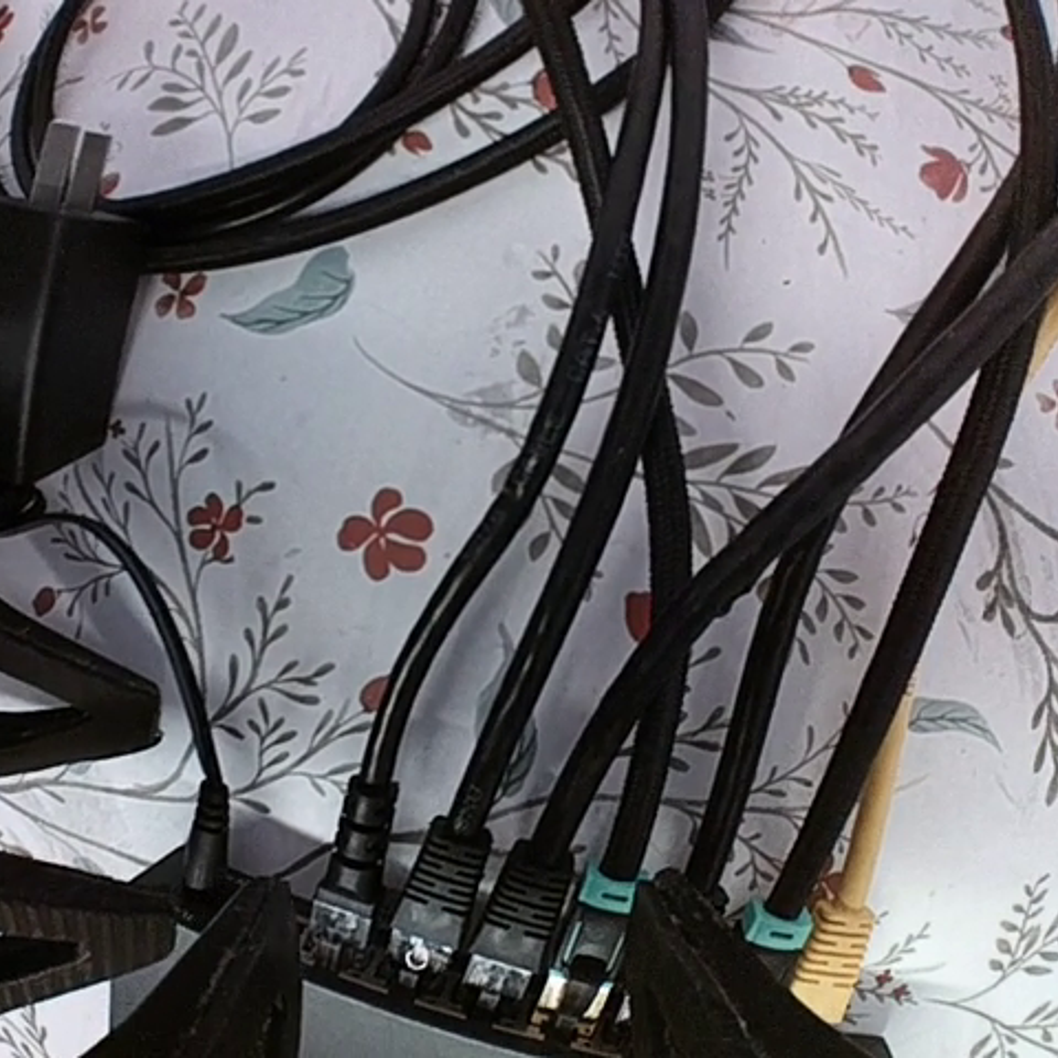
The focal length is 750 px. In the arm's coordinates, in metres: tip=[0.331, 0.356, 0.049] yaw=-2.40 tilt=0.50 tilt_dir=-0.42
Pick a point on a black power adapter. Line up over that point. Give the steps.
Black power adapter: pixel (31, 331)
Going straight down, the gripper lands at: (494, 840)
Error right in the image: about -0.075 m
Error up in the image: about 0.088 m
Image right, in the arm's axes = (cos(yaw), sin(yaw)) = (cos(-2.40), sin(-2.40)) = (-0.737, -0.675)
Image up, in the arm's axes = (-sin(yaw), cos(yaw)) = (0.675, -0.737)
Move = error right * image right + error up * image up = -0.075 * (-0.737, -0.675) + 0.088 * (0.675, -0.737) = (0.115, -0.014) m
Goal = tip + move = (0.331, 0.356) + (0.115, -0.014) = (0.446, 0.342) m
Length of the move = sqrt(0.115^2 + (-0.014)^2) = 0.116 m
Lined up already (within 0.02 m)? 0.116 >= 0.02, so no
